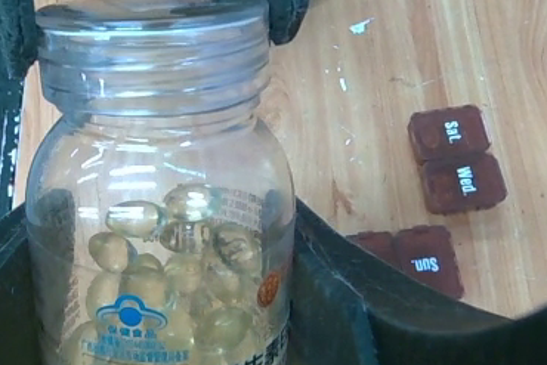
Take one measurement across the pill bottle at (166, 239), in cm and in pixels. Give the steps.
Actual size ≈ 4.5 cm
Opposite edges: (30, 239), (291, 239)
Size in pixels = 291 − 30 = 261 px
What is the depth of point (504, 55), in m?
0.353
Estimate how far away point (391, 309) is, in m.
0.073
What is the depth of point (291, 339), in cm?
11.0
